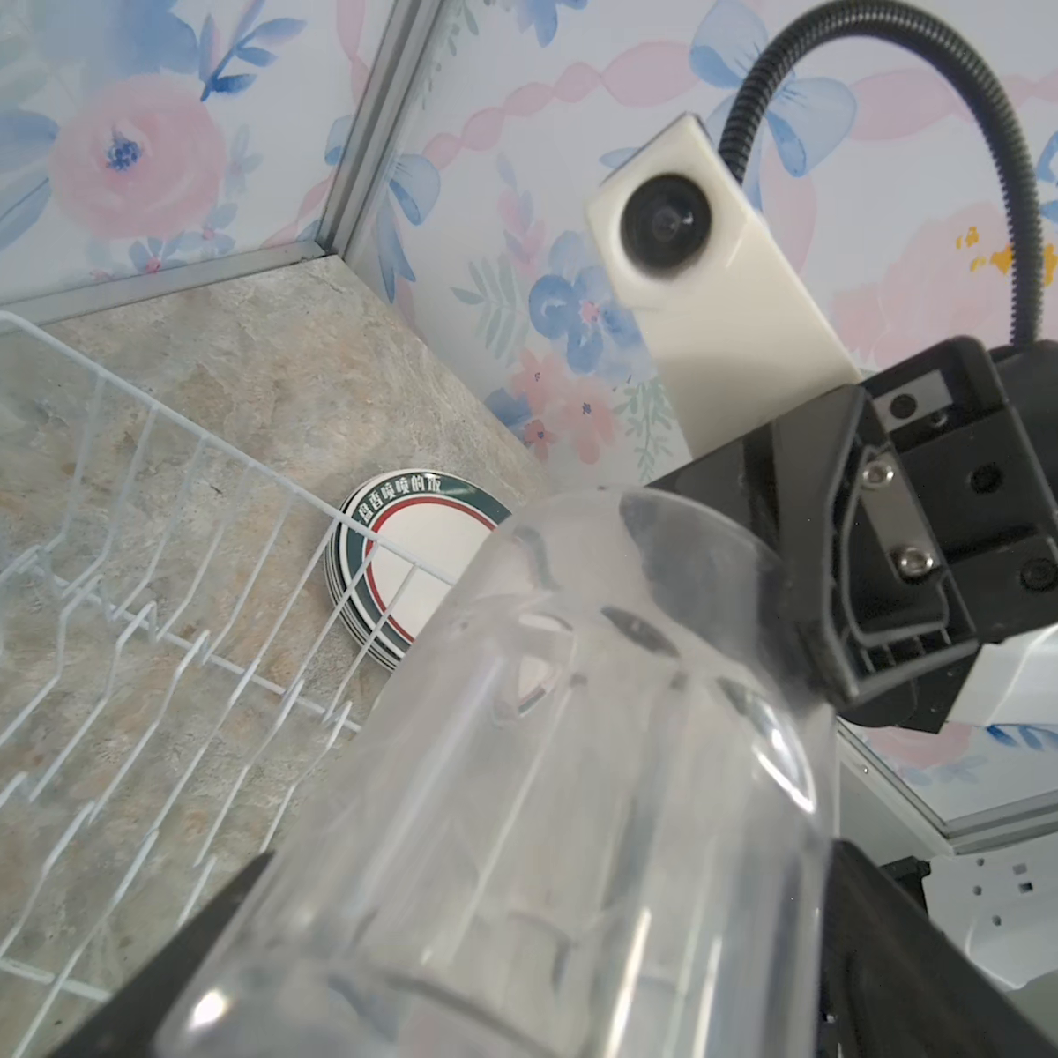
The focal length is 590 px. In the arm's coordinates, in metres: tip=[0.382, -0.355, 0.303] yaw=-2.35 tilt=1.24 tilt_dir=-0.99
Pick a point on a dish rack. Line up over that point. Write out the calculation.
Dish rack: at (45, 681)
Going straight down, the gripper lands at: (213, 1030)
Gap right in the picture ~ -0.129 m
Gap up in the picture ~ 0.133 m
Picture right, in the arm's axes = (cos(yaw), sin(yaw)) = (cos(-2.35), sin(-2.35)) = (-0.703, -0.711)
Picture up, in the arm's axes = (-sin(yaw), cos(yaw)) = (0.711, -0.703)
Move = gap right * picture right + gap up * picture up = -0.129 * (-0.703, -0.711) + 0.133 * (0.711, -0.703) = (0.185, -0.002) m
New position = tip + move = (0.382, -0.355) + (0.185, -0.002) = (0.567, -0.357) m
Length of the move = sqrt(0.185**2 + (-0.002)**2) = 0.185 m
Lined up already (within 0.02 m)? 0.185 >= 0.02, so no
